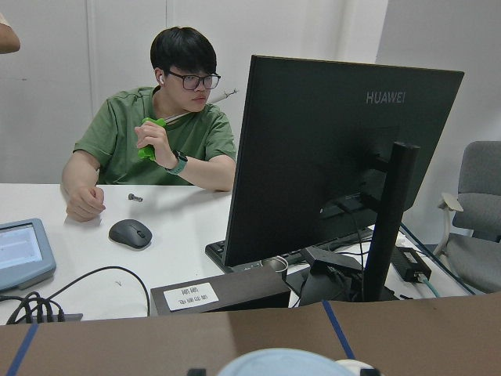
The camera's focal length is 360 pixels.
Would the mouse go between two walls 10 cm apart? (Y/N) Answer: Y.
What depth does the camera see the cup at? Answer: 72.5 cm.
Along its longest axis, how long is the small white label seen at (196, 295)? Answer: 7.7 cm.
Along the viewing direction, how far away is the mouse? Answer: 82.5 cm.
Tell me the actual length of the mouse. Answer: 9.7 cm.
